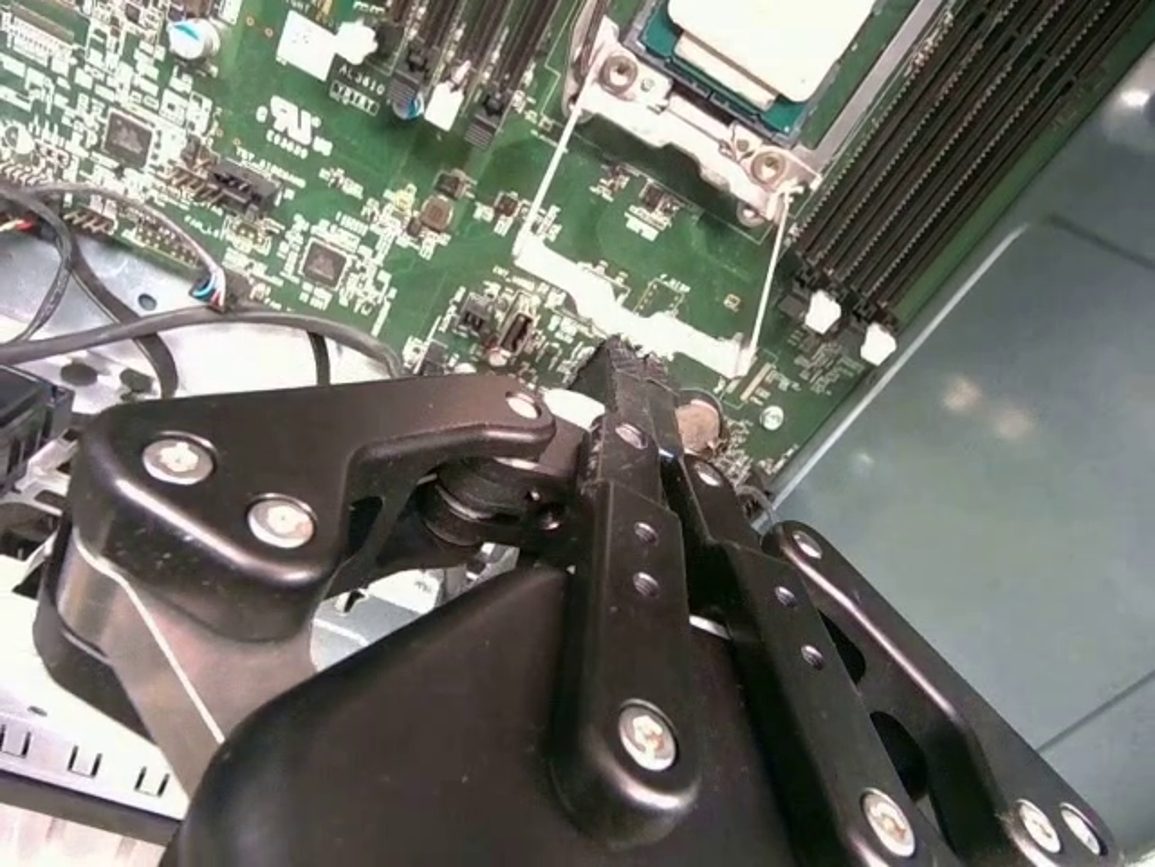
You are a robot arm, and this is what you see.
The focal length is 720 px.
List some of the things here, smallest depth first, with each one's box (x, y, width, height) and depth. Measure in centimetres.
black memory slot: [388, 0, 76, 116], 17.1 cm
black memory slot: [466, 0, 95, 148], 17.4 cm
black memory slot: [821, 0, 244, 284], 18.5 cm
black memory slot: [794, 0, 222, 264], 19.1 cm
black cable: [25, 181, 201, 110], 19.6 cm
black memory slot: [839, 4, 249, 294], 19.7 cm
black cable: [0, 184, 76, 159], 19.7 cm
green circuit board: [0, 0, 870, 479], 20.3 cm
black cable: [72, 246, 108, 153], 21.1 cm
black cable: [307, 332, 25, 55], 22.9 cm

